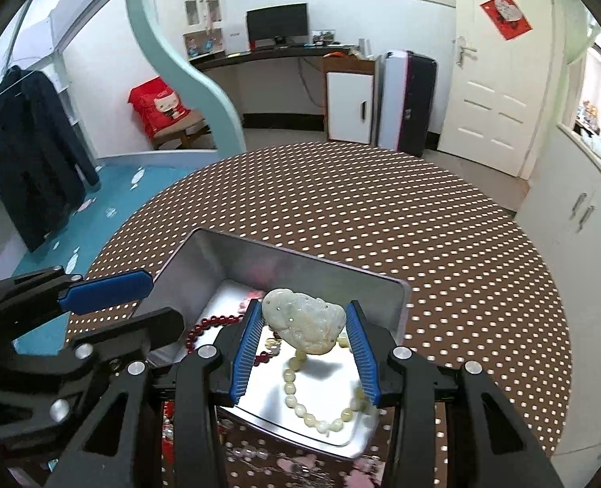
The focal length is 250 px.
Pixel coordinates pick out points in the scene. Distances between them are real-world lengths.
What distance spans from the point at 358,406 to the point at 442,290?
0.12m

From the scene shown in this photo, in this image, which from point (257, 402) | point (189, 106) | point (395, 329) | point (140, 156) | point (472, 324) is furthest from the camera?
point (189, 106)

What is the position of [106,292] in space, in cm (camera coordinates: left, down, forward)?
(9.9, 2.4, 9.4)

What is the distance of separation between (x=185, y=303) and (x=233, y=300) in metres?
0.04

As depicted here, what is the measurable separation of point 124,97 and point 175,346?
1749 millimetres

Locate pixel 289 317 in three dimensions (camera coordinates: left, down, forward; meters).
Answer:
(0.005, 0.035, 0.113)

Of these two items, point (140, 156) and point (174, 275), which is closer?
point (174, 275)

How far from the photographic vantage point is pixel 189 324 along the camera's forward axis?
0.559 feet

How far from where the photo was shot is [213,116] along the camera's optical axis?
0.65 metres

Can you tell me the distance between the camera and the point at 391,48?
4.245 ft

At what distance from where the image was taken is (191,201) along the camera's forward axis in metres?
0.29

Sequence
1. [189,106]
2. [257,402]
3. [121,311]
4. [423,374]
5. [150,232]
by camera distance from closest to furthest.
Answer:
1. [423,374]
2. [257,402]
3. [121,311]
4. [150,232]
5. [189,106]

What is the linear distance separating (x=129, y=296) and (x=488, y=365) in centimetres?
25.1

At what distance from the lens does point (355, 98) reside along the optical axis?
1.23 meters

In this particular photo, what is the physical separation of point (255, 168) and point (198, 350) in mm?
296

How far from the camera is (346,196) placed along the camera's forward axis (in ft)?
0.90

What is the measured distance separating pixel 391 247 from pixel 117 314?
10.98 inches

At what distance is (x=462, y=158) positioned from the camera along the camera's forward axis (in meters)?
1.66

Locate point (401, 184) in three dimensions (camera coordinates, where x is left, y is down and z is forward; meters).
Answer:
(-0.126, -0.075, 0.284)

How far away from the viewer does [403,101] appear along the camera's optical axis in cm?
125.4

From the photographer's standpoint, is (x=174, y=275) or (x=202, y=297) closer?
(x=174, y=275)

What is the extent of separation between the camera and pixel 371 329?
9.1cm

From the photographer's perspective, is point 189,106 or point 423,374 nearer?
point 423,374
